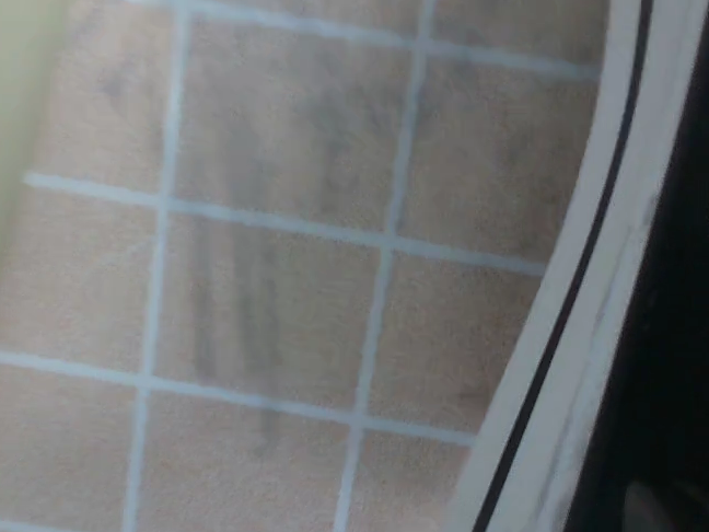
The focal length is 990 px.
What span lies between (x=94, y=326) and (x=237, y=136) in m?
0.06

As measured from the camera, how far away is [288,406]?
0.23m

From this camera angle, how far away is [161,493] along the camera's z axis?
23.2 centimetres

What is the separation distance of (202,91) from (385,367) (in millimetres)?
74

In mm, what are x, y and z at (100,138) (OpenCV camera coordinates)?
(-56, -28, 218)

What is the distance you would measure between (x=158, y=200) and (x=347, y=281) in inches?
1.81

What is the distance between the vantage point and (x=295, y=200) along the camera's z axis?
0.722 ft

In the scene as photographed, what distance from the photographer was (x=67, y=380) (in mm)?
228

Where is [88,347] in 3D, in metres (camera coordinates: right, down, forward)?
(-0.062, 0.019, 0.226)

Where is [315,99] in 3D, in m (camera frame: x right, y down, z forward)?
(-0.008, -0.036, 0.216)

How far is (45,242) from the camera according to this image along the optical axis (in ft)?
0.73

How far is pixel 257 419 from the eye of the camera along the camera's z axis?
22.9cm

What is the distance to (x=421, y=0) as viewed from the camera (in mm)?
212

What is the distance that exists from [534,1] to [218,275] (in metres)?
0.09

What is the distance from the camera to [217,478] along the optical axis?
0.23 m

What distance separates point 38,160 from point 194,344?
54 mm

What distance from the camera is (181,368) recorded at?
227 millimetres
